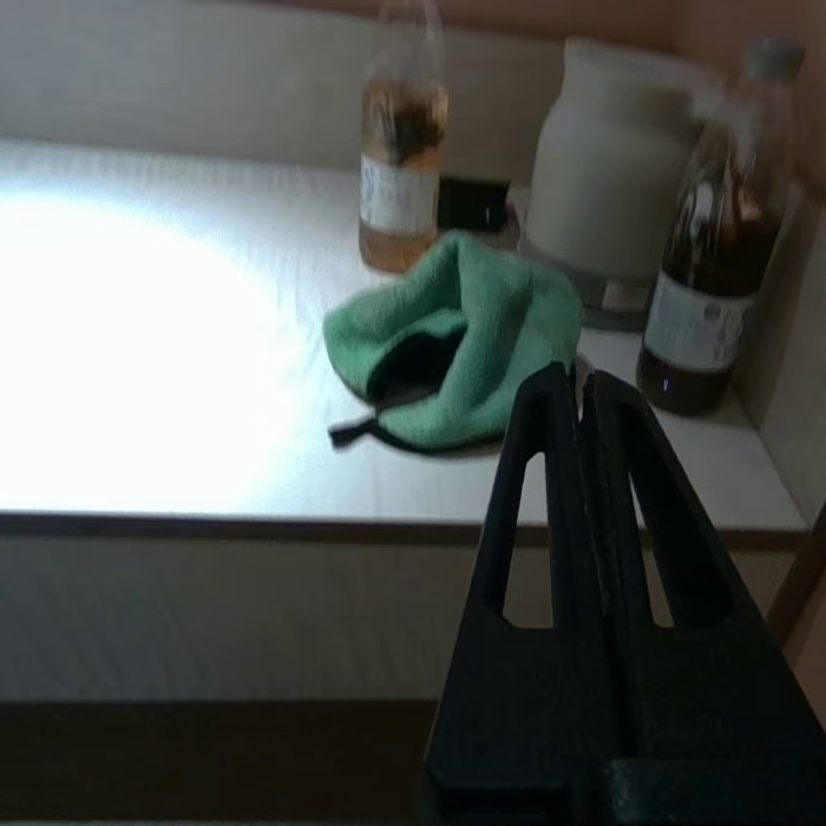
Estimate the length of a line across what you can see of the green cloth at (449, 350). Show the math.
Actual size ≈ 14.8 cm
Edges: (370, 403), (563, 275)
Apparent size = √((563 − 370)² + (403 − 275)²) = 232 px
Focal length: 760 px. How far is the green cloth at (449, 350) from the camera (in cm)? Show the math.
Depth = focal length × actual size / apparent size = 760 × 14.8 / 232 = 48.5 cm
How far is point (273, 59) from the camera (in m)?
0.721
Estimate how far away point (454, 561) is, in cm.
43.0
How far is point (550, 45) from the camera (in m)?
0.740
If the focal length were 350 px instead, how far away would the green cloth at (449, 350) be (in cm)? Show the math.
Depth = focal length × actual size / apparent size = 350 × 14.8 / 232 = 22.3 cm
